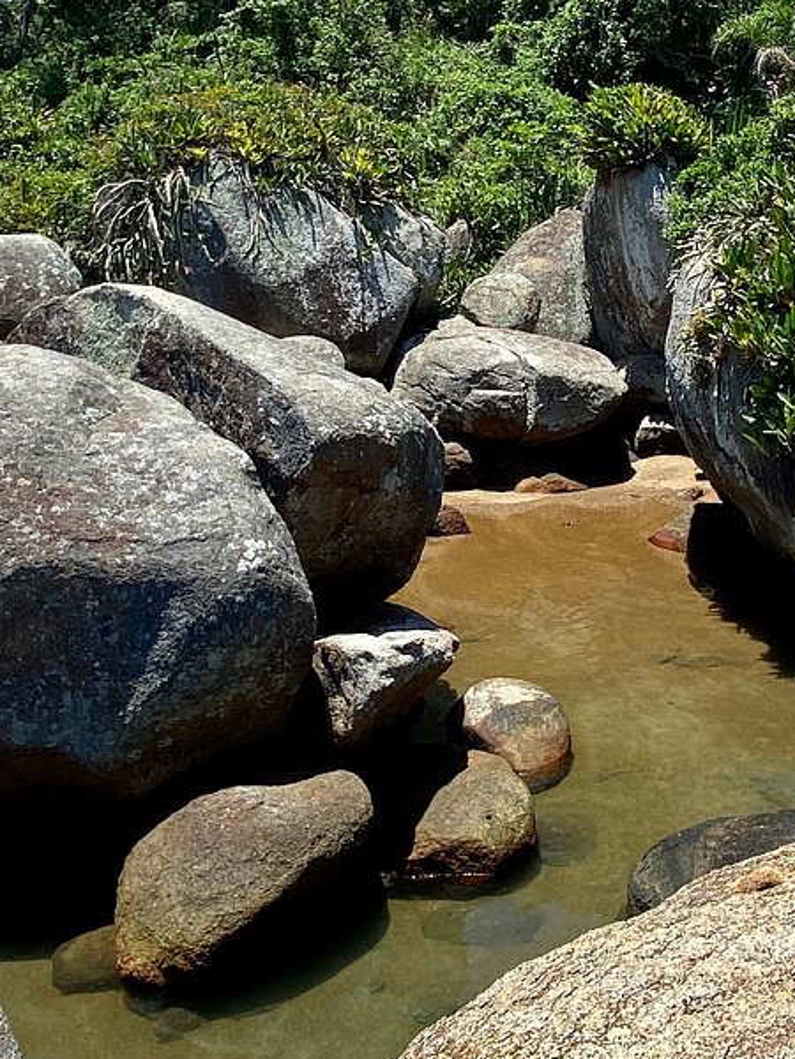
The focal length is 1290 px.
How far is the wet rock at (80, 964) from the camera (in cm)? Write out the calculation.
Edges: (88, 931), (88, 993)
Actual span ≈ 27.0 cm
Apparent span = 993 - 931 = 62 px
Depth = focal length × actual span / apparent span = 1290 × 27.0 / 62 = 561.8 cm
